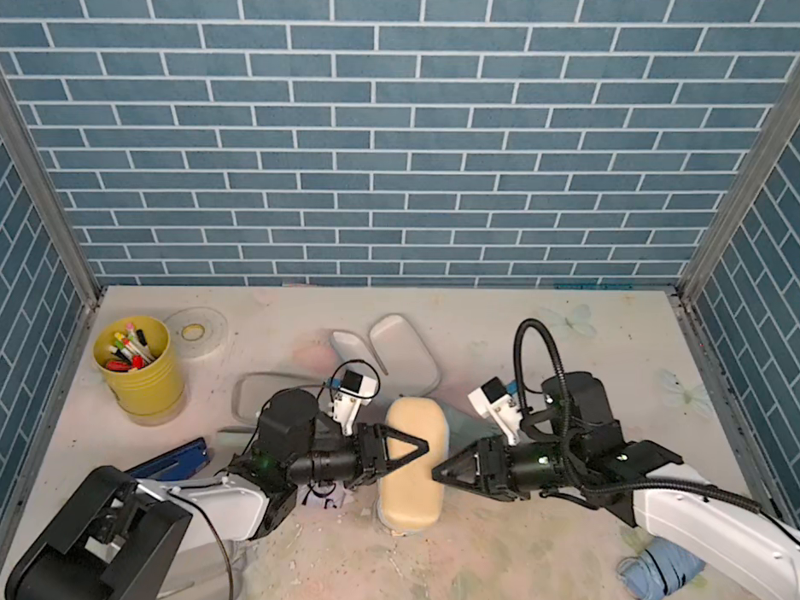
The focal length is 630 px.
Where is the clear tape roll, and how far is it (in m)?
(195, 333), 1.165 m
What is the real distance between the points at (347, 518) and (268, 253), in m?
0.537
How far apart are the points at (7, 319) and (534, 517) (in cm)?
87.3
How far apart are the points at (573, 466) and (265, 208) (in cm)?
71.8
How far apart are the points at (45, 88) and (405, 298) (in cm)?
69.8
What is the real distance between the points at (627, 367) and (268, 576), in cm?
72.2
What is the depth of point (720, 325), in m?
1.186
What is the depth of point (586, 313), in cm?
121.3
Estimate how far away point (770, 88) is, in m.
0.956
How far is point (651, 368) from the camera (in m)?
1.128
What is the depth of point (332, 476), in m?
0.778
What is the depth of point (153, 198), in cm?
111.2
